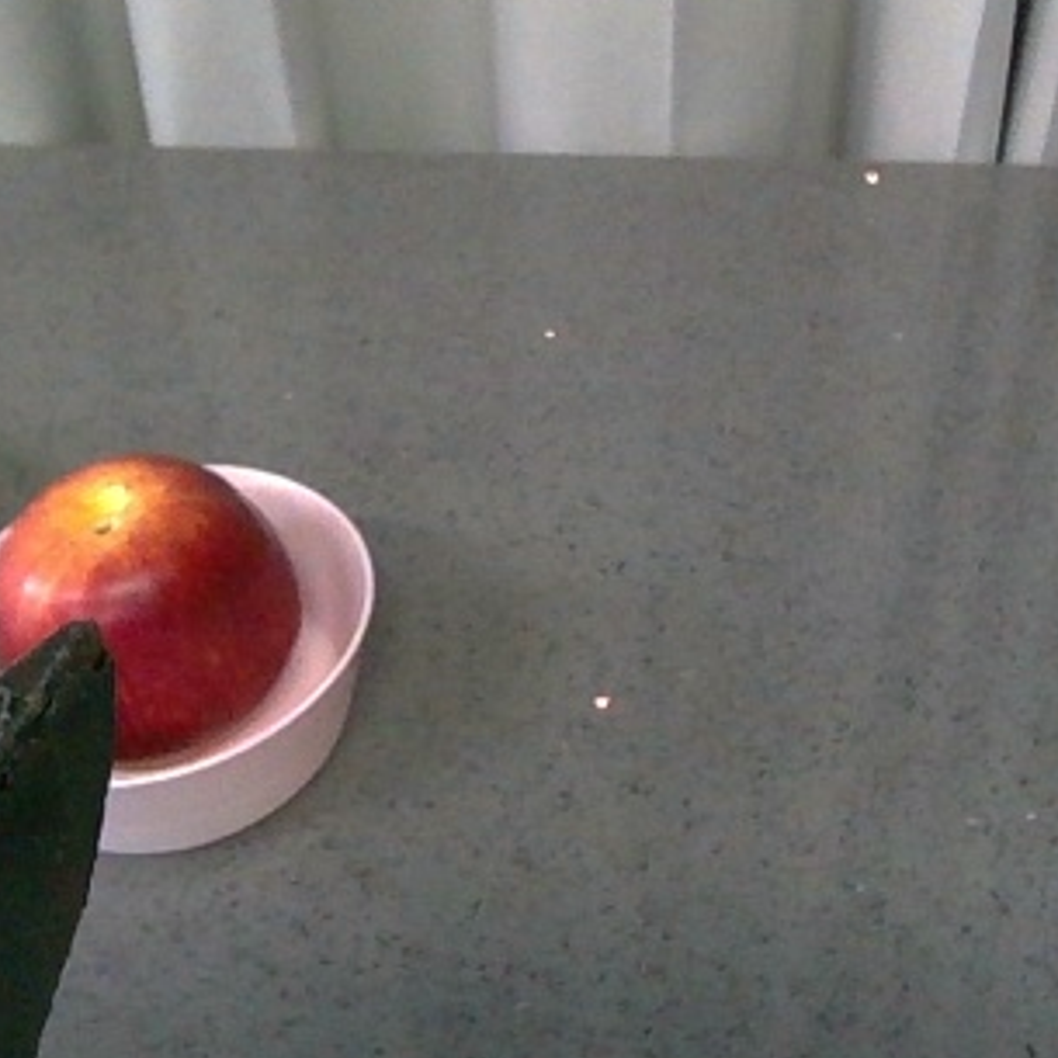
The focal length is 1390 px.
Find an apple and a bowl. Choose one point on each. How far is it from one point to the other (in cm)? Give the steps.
Apple: at (140, 546), depth ≈ 34.2 cm
Bowl: at (178, 803), depth ≈ 34.3 cm
Gap in the image plane ≈ 6.5 cm
Depth gap = 34.3 − 34.2 = 0.1 cm
Distance = √(gap in the image plane² + depth gap²) = √(6.5² + 0.1²) = 6.5 cm
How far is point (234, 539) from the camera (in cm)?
35.9
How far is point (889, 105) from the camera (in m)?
0.695
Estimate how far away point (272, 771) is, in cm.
35.8
